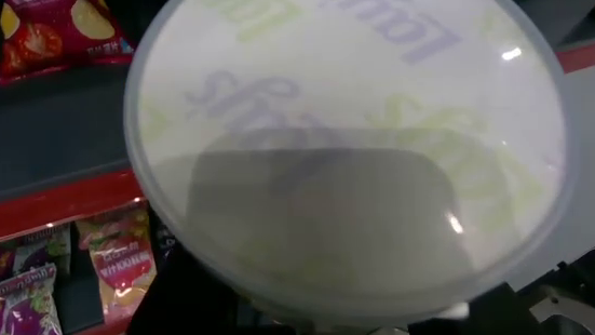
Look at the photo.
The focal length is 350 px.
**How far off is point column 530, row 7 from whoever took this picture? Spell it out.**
sixty-three centimetres

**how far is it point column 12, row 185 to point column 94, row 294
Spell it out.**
forty-one centimetres

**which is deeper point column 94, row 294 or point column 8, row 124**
point column 94, row 294

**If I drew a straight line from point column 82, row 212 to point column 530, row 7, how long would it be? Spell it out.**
seventy-six centimetres

